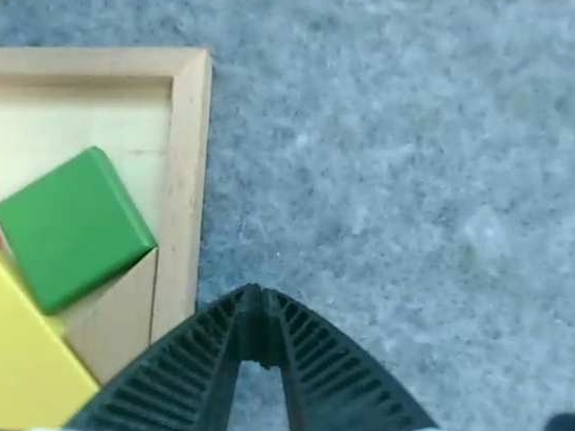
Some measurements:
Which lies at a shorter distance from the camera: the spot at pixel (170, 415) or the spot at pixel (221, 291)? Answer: spot at pixel (170, 415)
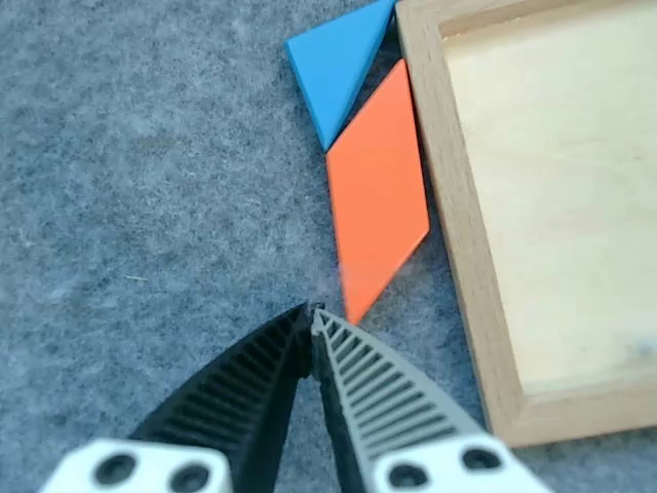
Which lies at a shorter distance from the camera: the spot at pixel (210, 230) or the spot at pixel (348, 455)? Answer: spot at pixel (348, 455)
